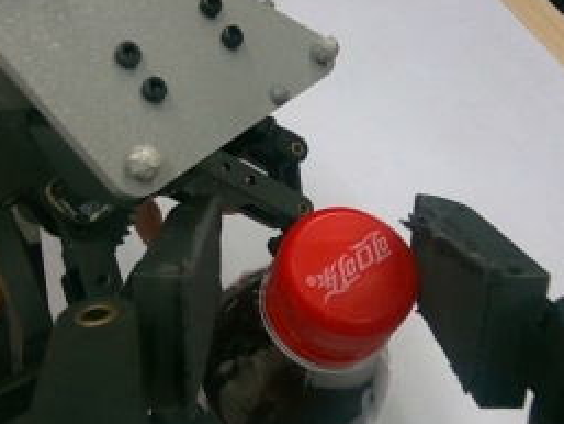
- Looking at this photo, what's the depth of the red cap at (341,280)?
- Approximately 10.5 centimeters
- Looking at this photo, what's the depth of the spot at pixel (514,282)?
- Approximately 7.2 centimeters
- Looking at this photo, what's the depth of the spot at pixel (477,77)?
- Approximately 44.8 centimeters
- Looking at this photo, what's the depth of the spot at pixel (358,196)?
- Approximately 35.6 centimeters
